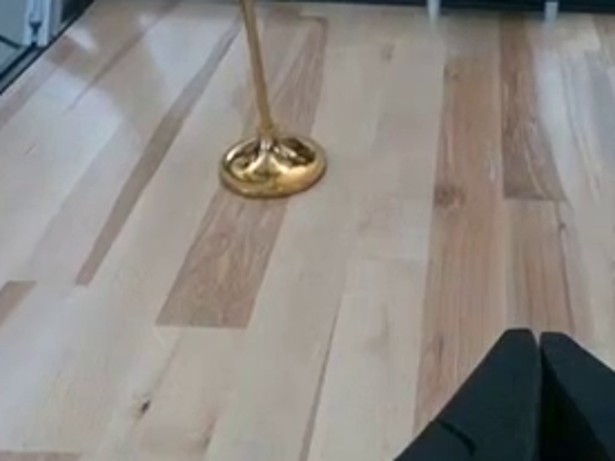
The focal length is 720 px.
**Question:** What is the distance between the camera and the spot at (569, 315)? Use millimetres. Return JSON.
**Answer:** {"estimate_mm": 357}

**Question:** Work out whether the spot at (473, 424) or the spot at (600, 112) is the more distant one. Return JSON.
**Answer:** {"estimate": "spot at (600, 112)"}

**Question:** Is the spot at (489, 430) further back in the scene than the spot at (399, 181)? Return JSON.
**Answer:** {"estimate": false}

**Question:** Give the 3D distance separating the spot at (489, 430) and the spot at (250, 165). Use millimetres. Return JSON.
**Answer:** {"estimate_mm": 406}

